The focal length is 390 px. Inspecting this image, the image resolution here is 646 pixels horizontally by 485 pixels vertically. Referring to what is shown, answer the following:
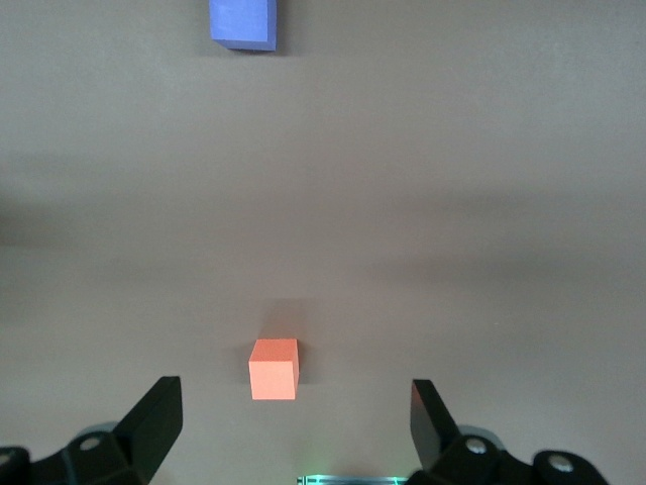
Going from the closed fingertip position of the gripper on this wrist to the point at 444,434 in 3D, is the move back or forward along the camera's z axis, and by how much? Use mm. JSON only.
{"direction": "back", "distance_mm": 50}

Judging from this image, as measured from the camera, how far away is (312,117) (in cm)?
48.3

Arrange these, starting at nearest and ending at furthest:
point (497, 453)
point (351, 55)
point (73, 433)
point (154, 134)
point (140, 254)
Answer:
point (497, 453), point (351, 55), point (154, 134), point (140, 254), point (73, 433)

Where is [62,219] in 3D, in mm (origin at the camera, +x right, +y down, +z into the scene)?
(-360, -33, 529)

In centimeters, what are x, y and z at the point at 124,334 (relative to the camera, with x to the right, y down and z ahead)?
(-30.3, 13.7, 58.6)

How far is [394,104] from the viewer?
0.476 m

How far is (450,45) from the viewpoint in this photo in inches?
17.89

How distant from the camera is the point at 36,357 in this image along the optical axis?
0.601 m

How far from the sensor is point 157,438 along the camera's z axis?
5.09 inches

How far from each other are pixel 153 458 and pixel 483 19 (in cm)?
51.6

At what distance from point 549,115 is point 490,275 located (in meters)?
0.218

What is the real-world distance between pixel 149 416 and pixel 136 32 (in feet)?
1.574

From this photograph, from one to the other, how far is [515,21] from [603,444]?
2.168ft

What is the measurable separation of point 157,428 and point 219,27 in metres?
0.395

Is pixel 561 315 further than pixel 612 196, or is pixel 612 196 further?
pixel 561 315

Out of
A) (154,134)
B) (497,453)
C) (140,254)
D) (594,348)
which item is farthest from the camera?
(594,348)

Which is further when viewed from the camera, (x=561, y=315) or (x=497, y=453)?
(x=561, y=315)

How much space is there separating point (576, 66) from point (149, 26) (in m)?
0.505

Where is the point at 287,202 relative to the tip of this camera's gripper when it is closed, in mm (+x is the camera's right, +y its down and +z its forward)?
(-40, -115, 354)

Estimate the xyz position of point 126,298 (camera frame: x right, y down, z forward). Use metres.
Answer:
(-0.290, 0.079, 0.566)

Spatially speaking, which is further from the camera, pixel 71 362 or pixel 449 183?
pixel 71 362

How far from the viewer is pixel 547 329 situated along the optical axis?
572mm

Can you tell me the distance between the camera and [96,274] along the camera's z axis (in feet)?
1.819

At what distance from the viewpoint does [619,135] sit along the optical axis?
483 mm

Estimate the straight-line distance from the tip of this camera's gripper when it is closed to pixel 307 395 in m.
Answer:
0.488

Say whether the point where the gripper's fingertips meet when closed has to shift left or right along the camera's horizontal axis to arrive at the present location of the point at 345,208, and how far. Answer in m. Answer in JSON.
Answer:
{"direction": "right", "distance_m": 0.038}

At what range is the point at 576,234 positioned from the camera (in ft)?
1.723
